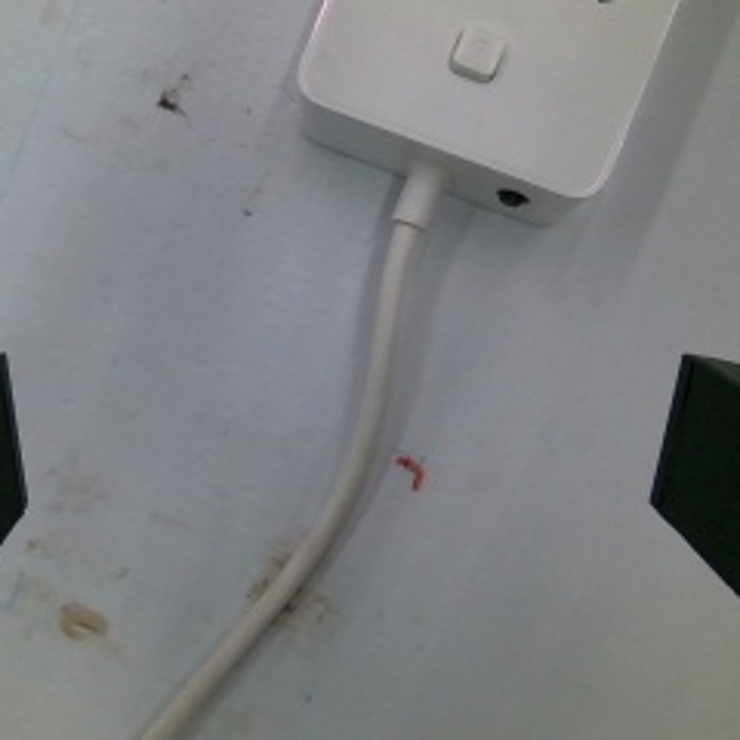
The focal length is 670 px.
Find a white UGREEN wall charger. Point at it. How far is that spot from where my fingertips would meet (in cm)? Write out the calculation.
Where the fingertips would meet: at (334, 414), depth ≈ 11.4 cm
White UGREEN wall charger: at (482, 84), depth ≈ 17.4 cm
Forward = object depth - fingertip depth = 17.4 - 11.4 = 6.0 cm
Right of the fingertips ≈ 4.4 cm
Down from the fingertips ≈ -8.2 cm
Straight-line distance = √(forward² + right² + down²) = √(6.0² + 4.4² + (-8.2)²) = 11.1 cm
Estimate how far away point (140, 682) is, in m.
0.209
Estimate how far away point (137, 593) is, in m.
0.209
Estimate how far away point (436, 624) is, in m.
0.202
